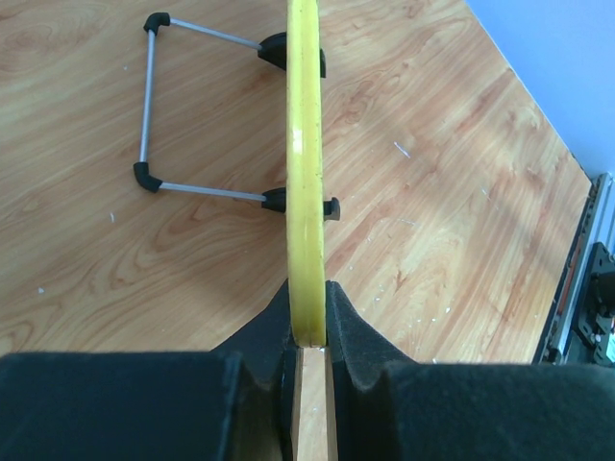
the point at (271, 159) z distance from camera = 376 millimetres.
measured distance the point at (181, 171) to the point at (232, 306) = 113 millimetres.
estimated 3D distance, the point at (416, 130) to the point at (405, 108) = 30 millimetres.
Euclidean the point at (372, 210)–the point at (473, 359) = 193 millimetres.
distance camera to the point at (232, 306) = 315 millimetres.
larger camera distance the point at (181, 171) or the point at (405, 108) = The point at (405, 108).
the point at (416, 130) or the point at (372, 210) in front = The point at (372, 210).
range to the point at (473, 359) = 436 millimetres.
